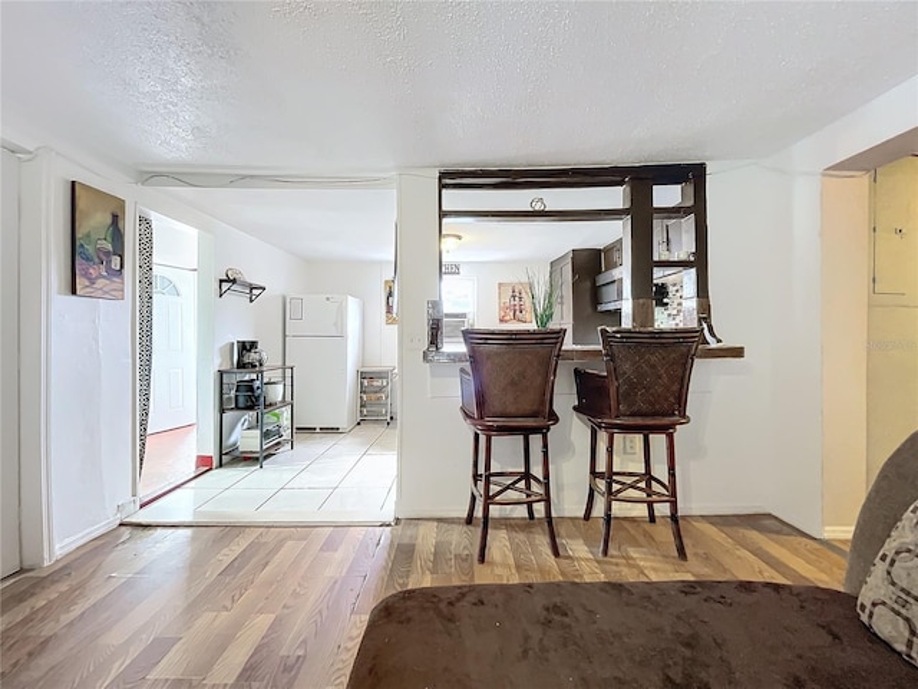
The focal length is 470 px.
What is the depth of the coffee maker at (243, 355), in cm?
430.1
